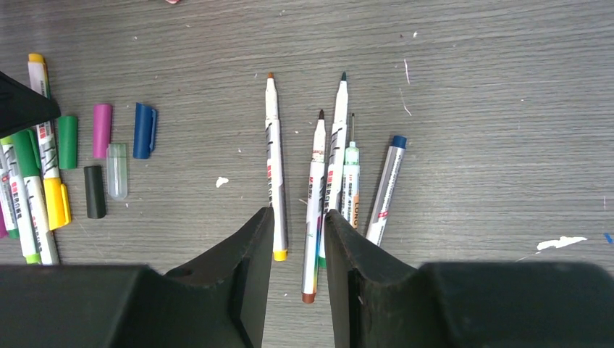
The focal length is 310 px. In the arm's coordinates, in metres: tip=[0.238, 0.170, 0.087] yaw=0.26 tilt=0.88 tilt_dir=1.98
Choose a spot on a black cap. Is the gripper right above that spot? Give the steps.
Black cap: at (94, 191)
Where the gripper would land: (316, 203)
Error right in the image ≈ -0.174 m
Error up in the image ≈ 0.007 m
Image right, in the arm's axes = (cos(yaw), sin(yaw)) = (cos(0.26), sin(0.26)) = (0.966, 0.257)
Image up, in the arm's axes = (-sin(yaw), cos(yaw)) = (-0.257, 0.966)
Move = error right × image right + error up × image up = -0.174 × (0.966, 0.257) + 0.007 × (-0.257, 0.966) = (-0.170, -0.038) m
Goal = tip + move = (0.238, 0.170) + (-0.170, -0.038) = (0.068, 0.132) m
Length of the move = √((-0.170)² + (-0.038)²) = 0.174 m
Lined up (within 0.02 m)? 0.174 ≥ 0.02, so no
